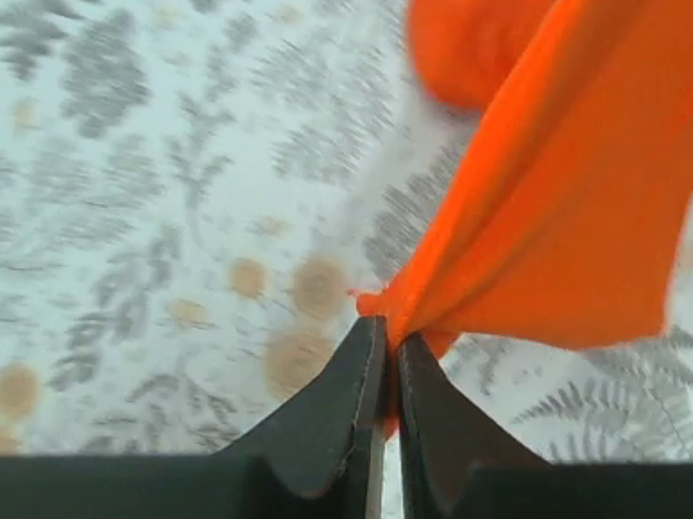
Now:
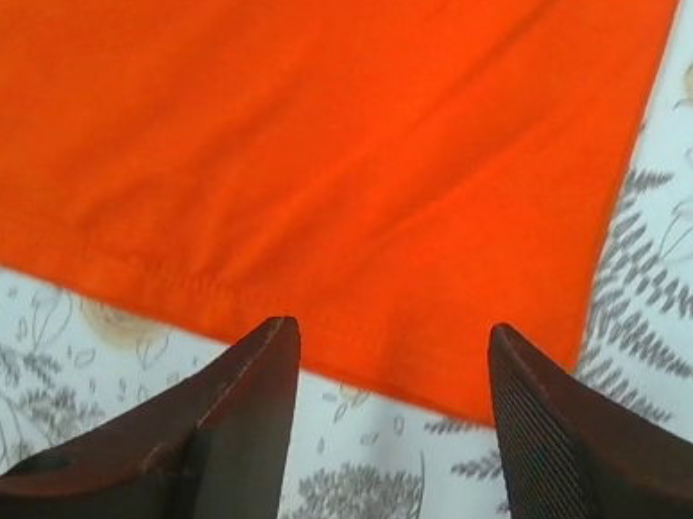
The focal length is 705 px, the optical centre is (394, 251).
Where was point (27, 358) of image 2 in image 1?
[211, 398]
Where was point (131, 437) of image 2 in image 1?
on the gripper
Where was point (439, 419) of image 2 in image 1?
hidden
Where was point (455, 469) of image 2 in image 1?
out of view
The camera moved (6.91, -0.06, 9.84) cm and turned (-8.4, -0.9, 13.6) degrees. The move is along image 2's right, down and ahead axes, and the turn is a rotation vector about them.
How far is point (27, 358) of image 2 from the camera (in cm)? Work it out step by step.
In image 1: (211, 398)
Lens distortion: small
With the camera's turn undone = (211, 398) rotated by (8.4, 0.9, -13.6) degrees = (253, 329)
Shift in x = 253 - 27 = 226 px
Pixels from centre = 253 - 394 = -141 px
Depth = (focal length * move right - pixels from centre * move ahead) / shift = (705 * 6.91 - (-141) * 9.84) / 226 = (4871.55 - (-1387.44)) / 226 = 6258.99 / 226 = 27.7 cm
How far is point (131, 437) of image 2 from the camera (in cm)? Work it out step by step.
In image 1: it moves with the camera, so can't triangulate
Depth by eye ≈ 8.3 cm
